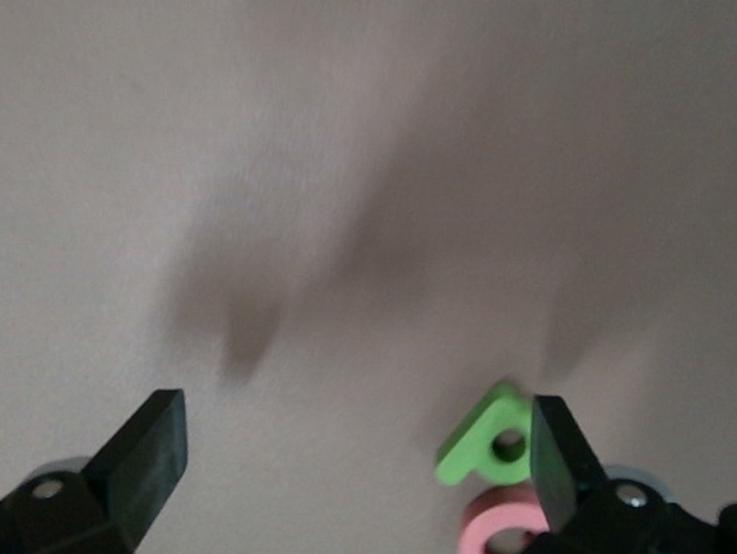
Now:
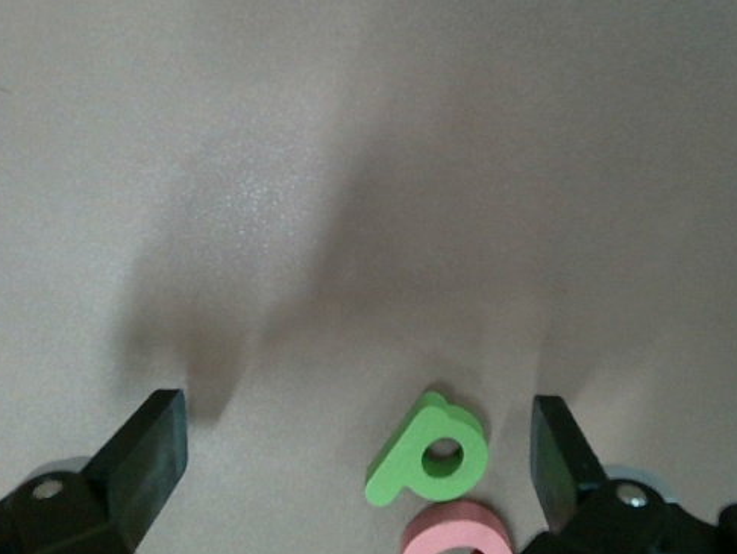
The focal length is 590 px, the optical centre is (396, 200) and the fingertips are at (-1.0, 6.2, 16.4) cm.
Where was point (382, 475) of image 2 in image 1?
[453, 458]
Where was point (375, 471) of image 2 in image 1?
[446, 454]
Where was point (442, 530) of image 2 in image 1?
[501, 511]
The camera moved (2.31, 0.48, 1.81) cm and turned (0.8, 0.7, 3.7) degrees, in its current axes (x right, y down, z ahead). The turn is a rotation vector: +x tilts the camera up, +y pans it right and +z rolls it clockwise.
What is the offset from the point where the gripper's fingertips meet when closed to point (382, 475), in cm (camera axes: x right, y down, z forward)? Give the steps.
Match in image 1: (453, 458)
Lens distortion: small
Corrected for the turn = (453, 458) rotated by (-0.8, -0.7, -3.7) degrees = (463, 464)
Disparity in x = 463 − 382 = 81 px
Pixels from centre = 463 − 396 = 67 px
Depth = (focal length × move right − pixels from centre × move ahead) ÷ disparity = (590 × 2.31 − 67 × 1.81) ÷ 81 = (1362.9 − 121.27) ÷ 81 = 1241.63 ÷ 81 = 15.3 cm
Right of the camera = (x − centre x) × depth ÷ focal length = (382 − 396) × 15.3 ÷ 590 = -0.4 cm
Down from the camera = (y − centre y) × depth ÷ focal length = (475 − 200) × 15.3 ÷ 590 = 7.1 cm
Offset = (right, down, depth) − fingertips = (-0.4, 7.1, 15.3) − (-1.0, 6.2, 16.4) = (0.6, 0.9, -1.1) cm
Between the fingers? yes
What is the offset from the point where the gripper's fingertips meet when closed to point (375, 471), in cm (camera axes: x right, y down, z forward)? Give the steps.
Match in image 1: (446, 454)
Lens distortion: small
Corrected for the turn = (446, 454) rotated by (-0.8, -0.7, -3.7) degrees = (456, 460)
Disparity in x = 456 − 375 = 81 px
Pixels from centre = 456 − 396 = 60 px
Depth = (focal length × move right − pixels from centre × move ahead) ÷ disparity = (590 × 2.31 − 60 × 1.81) ÷ 81 = (1362.9 − 108.6) ÷ 81 = 1254.3 ÷ 81 = 15.5 cm
Right of the camera = (x − centre x) × depth ÷ focal length = (375 − 396) × 15.5 ÷ 590 = -0.6 cm
Down from the camera = (y − centre y) × depth ÷ focal length = (471 − 200) × 15.5 ÷ 590 = 7.1 cm
Offset = (right, down, depth) − fingertips = (-0.6, 7.1, 15.5) − (-1.0, 6.2, 16.4) = (0.4, 0.9, -0.9) cm
Between the fingers? yes
